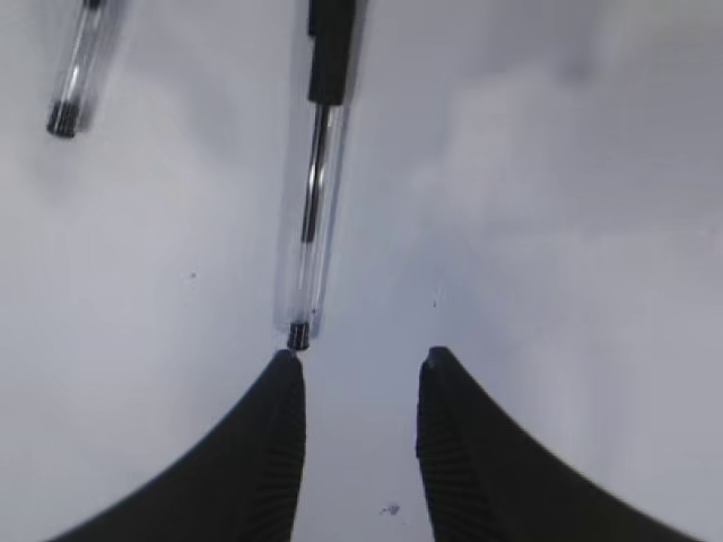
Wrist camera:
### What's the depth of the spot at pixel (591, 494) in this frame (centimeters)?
6.9cm

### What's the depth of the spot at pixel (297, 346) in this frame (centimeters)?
19.3cm

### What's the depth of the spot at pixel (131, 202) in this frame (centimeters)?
18.1cm

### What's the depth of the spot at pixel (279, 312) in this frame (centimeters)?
19.4cm

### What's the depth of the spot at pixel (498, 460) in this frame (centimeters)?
7.6cm

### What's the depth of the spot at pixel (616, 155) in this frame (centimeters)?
16.7cm

